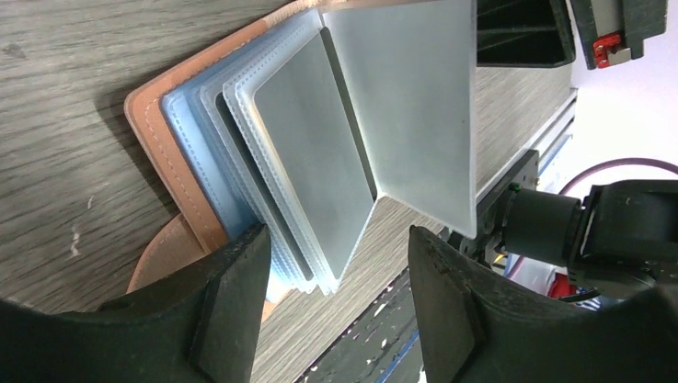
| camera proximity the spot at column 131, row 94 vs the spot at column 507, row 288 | The spot at column 507, row 288 |
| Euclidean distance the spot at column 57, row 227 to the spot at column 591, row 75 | 63.3 centimeters |
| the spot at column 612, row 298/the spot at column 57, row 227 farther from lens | The spot at column 612, row 298 |
